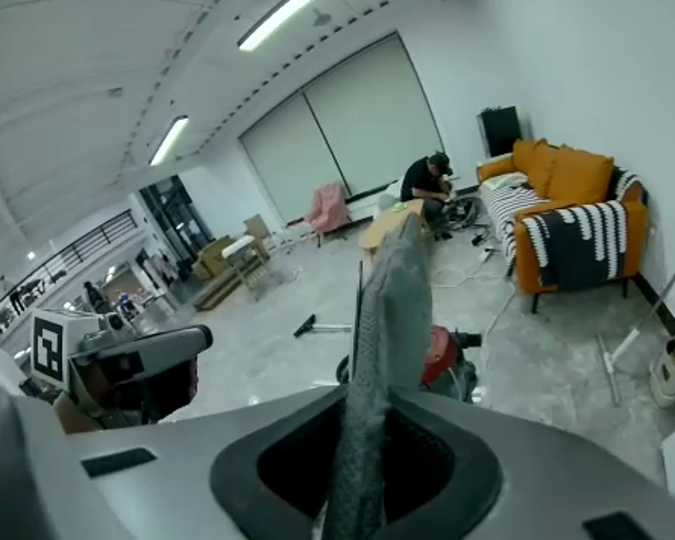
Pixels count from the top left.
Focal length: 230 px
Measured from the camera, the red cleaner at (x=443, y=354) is 0.67 m away.
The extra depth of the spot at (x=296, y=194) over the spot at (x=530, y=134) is 2.68 m.
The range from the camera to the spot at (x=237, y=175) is 4.65 m.
